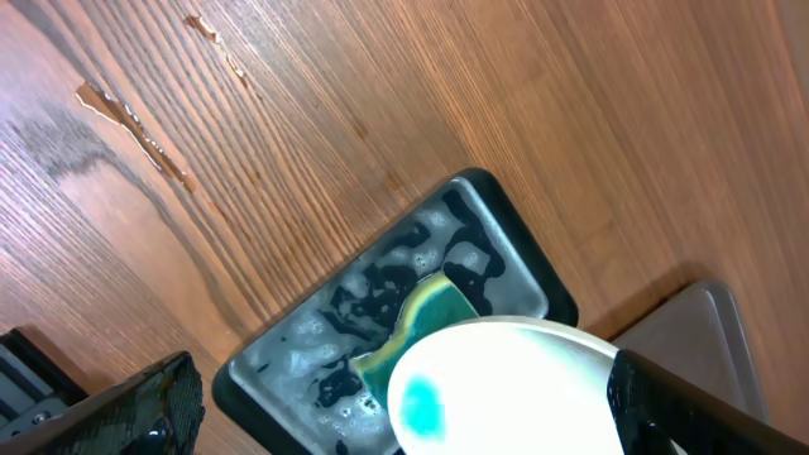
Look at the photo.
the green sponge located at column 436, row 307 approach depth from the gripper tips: 22.3 centimetres
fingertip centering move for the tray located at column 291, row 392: 9.6 centimetres left, 20.4 centimetres down
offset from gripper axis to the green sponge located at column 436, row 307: 2.8 centimetres right, 14.9 centimetres down
